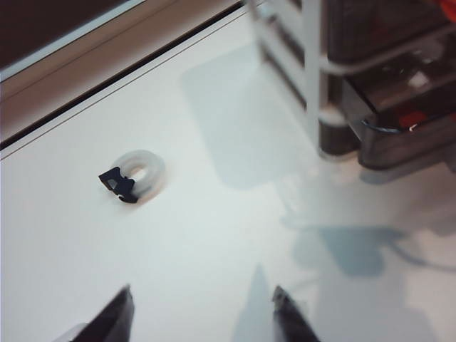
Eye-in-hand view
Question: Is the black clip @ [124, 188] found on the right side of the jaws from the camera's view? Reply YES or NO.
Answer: NO.

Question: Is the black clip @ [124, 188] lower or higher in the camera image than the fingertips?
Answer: Higher.

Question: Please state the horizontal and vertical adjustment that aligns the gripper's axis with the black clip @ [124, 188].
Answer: 93 mm to the left and 77 mm down.

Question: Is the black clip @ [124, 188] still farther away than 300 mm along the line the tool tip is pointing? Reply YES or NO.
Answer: NO.

